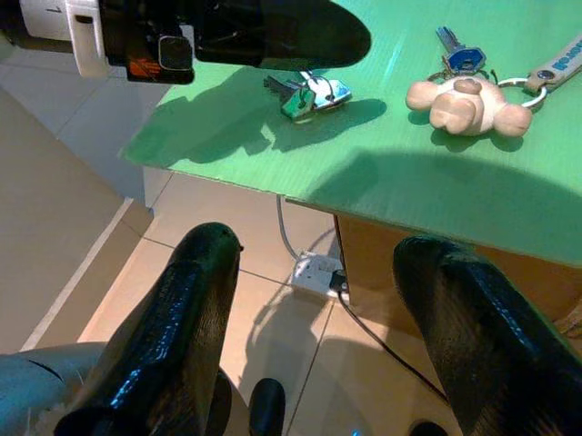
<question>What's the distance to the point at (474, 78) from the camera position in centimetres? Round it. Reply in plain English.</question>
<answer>The camera is separated from the point at (474, 78) by 17 cm.</answer>
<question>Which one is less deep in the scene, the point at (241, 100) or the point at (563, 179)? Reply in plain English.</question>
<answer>Of the point at (563, 179) and the point at (241, 100), the one nearer the lens is the point at (563, 179).</answer>
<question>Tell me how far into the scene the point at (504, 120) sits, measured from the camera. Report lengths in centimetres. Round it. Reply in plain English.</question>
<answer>The distance from the camera to the point at (504, 120) is 16 cm.</answer>
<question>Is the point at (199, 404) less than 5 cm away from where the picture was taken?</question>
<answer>No.</answer>
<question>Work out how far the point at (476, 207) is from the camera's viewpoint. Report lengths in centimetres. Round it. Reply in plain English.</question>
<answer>Along the camera's viewing axis, the point at (476, 207) is 16 cm out.</answer>
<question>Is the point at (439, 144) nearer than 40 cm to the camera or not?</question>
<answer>Yes.</answer>
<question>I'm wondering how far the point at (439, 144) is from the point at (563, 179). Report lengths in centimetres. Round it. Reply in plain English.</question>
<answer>Taking depth into account, the point at (563, 179) and the point at (439, 144) are 5 cm apart.</answer>
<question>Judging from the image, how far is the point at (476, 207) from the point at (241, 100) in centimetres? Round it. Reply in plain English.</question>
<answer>As the crow flies, the point at (476, 207) to the point at (241, 100) is 15 cm.</answer>
